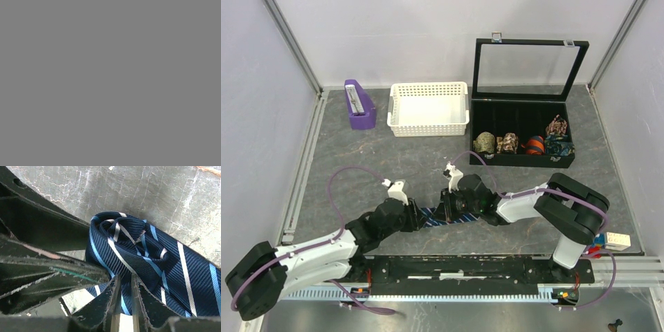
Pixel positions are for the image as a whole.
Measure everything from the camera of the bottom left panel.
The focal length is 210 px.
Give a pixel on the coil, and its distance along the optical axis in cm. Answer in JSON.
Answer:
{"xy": [122, 244], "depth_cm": 14.9}

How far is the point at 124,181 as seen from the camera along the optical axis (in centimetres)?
17.2

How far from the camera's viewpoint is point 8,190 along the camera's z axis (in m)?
0.144

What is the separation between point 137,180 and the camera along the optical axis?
0.530 feet

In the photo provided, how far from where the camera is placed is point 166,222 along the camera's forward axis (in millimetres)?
144

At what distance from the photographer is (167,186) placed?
0.142m

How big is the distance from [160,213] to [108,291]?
0.071m

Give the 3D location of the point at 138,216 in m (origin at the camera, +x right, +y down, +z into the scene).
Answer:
(0.022, -0.025, 0.162)

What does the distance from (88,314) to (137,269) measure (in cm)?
6.6

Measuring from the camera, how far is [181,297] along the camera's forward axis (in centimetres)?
13.4

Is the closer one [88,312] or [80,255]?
[88,312]

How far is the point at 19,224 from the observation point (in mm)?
162

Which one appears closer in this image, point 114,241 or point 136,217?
point 114,241

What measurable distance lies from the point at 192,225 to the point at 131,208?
0.054m

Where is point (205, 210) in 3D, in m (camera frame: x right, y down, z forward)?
(0.059, -0.024, 0.123)

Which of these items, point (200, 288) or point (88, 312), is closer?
point (88, 312)

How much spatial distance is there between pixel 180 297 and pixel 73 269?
75mm

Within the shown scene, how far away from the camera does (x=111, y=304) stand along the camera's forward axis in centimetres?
9.3
